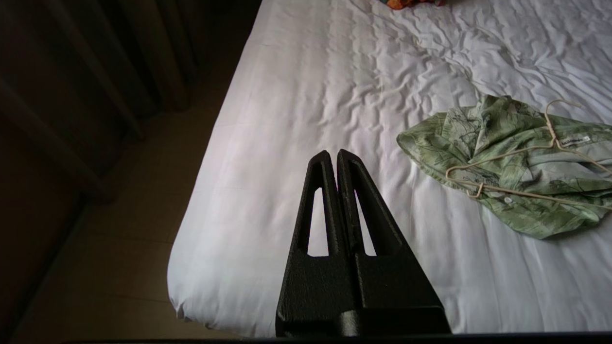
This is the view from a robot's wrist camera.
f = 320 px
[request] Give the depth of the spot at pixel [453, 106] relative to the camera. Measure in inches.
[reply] 28.5
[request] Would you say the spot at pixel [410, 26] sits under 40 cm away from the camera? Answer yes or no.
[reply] no
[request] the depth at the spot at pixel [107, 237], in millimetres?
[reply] 1244
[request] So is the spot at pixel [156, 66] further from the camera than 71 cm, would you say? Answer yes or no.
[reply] yes
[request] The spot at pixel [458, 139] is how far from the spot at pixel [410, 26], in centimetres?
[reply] 44.0
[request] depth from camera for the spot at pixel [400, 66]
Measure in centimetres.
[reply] 80.1
